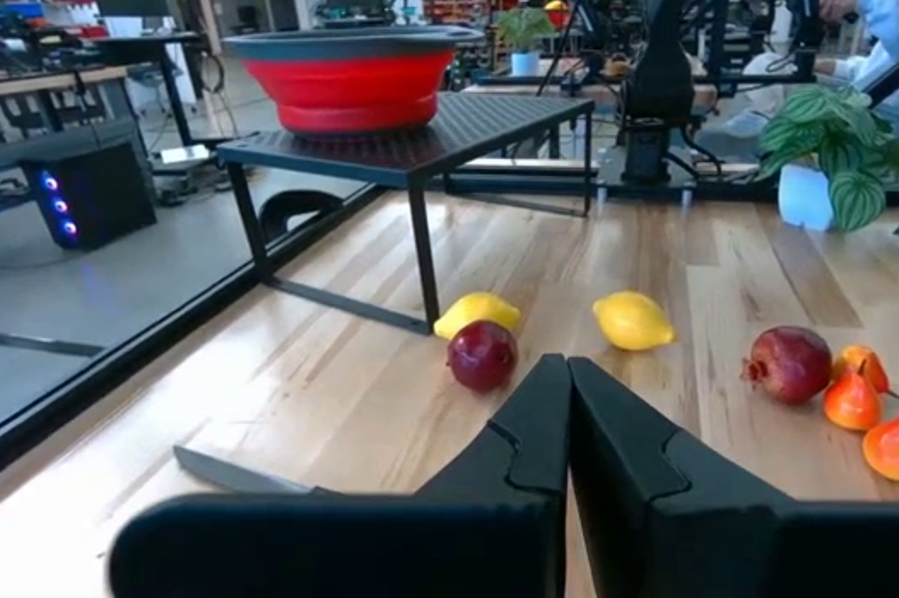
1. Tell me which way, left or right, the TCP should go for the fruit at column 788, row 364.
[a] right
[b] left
a
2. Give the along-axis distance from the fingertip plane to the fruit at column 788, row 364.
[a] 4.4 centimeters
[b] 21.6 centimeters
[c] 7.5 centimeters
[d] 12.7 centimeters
b
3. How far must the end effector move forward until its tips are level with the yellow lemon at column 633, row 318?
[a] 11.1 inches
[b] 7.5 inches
a
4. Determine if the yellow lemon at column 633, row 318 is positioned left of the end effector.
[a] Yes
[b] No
b
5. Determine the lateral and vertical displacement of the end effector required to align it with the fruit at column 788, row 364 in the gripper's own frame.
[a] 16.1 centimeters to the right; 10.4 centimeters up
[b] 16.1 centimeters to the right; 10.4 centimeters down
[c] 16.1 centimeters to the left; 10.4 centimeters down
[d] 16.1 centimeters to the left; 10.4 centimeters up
b
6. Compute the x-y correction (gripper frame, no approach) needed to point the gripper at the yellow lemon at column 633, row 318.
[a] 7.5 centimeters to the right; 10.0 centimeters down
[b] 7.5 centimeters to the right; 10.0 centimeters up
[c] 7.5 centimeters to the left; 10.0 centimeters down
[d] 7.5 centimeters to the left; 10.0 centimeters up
a
